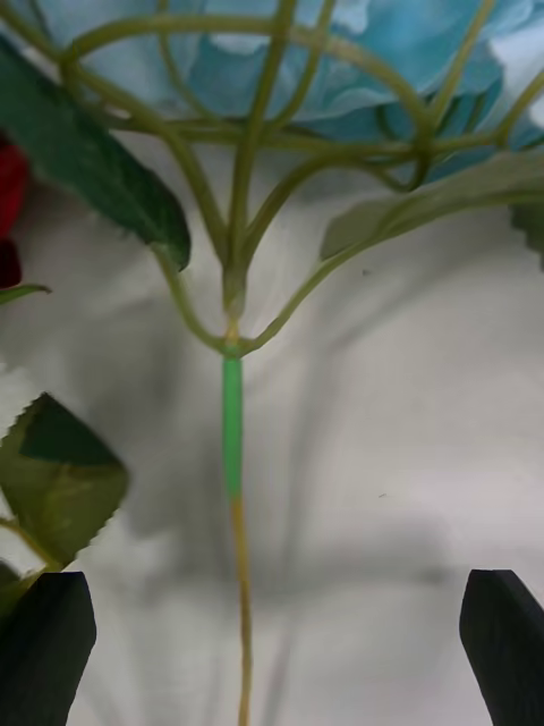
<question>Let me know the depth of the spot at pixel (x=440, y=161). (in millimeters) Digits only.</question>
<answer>88</answer>
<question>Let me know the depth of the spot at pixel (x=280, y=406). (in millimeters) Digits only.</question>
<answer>107</answer>
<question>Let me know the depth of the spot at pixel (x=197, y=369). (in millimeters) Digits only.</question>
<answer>109</answer>
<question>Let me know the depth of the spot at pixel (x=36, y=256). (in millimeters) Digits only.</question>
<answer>110</answer>
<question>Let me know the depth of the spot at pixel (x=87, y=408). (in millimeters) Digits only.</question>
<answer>117</answer>
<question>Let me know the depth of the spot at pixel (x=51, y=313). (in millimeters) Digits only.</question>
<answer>113</answer>
